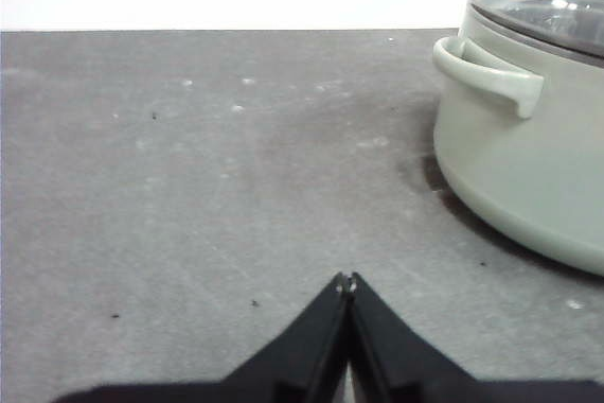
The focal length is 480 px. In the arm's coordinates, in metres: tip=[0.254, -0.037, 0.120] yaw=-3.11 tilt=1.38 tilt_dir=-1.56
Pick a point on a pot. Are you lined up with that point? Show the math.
Pot: pixel (556, 133)
Spot straight below the gripper: below the image
Error right in the image ≈ 0.112 m
Error up in the image ≈ 0.136 m
Image right, in the arm's axes = (cos(yaw), sin(yaw)) = (cos(-3.11), sin(-3.11)) = (-1.000, -0.032)
Image up, in the arm's axes = (-sin(yaw), cos(yaw)) = (0.032, -1.000)
Move = error right * image right + error up * image up = 0.112 * (-1.000, -0.032) + 0.136 * (0.032, -1.000) = (-0.108, -0.140) m
New position = tip + move = (0.254, -0.037) + (-0.108, -0.140) = (0.146, -0.177) m
Distance to move = sqrt((-0.108)^2 + (-0.140)^2) = 0.177 m
Lined up (within 0.02 m)? 0.177 >= 0.02, so no
